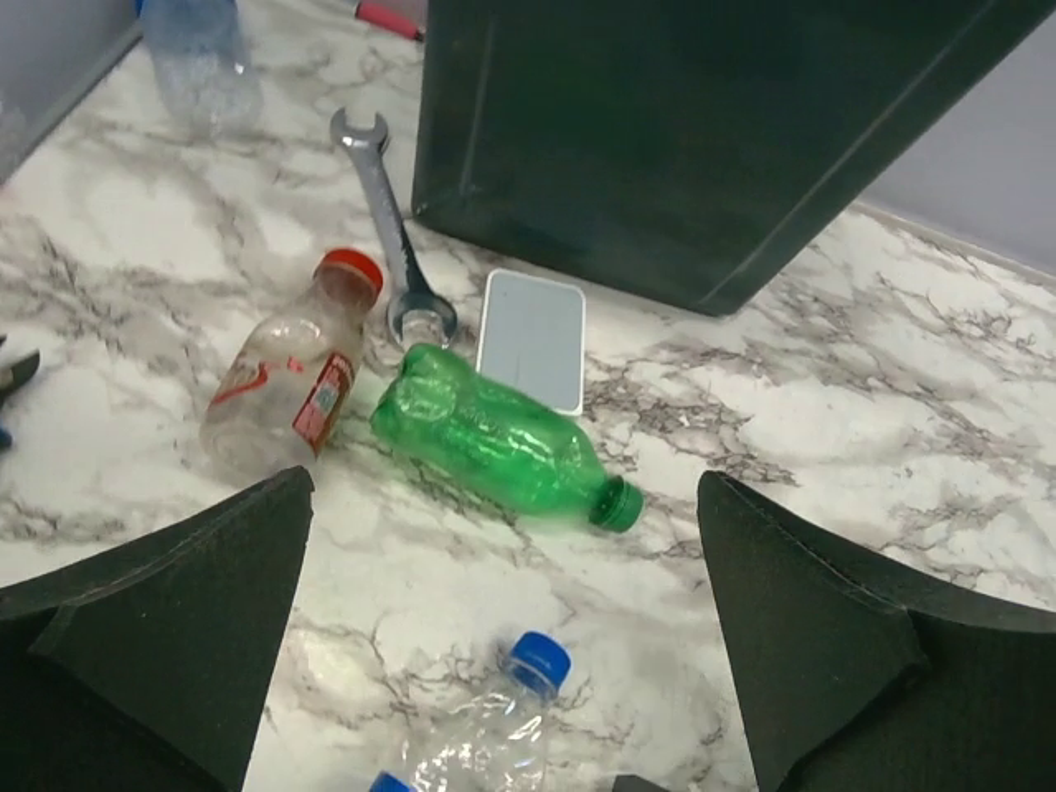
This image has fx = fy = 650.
Please report the distance between the lens and the green bottle at (515, 452). In cm, please. Round it. Just the number.
Answer:
34
What is the distance between the camera and the wrench at (365, 144) in cm? Round it. Just the number.
Answer:
49
Before I do anything, I need to know how wide the green bottle at (515, 452) is. In cm, please. Round it. Just the number.
Answer:
6
The green bottle at (515, 452) — real length in cm? Round it. Just the number.
Answer:
16
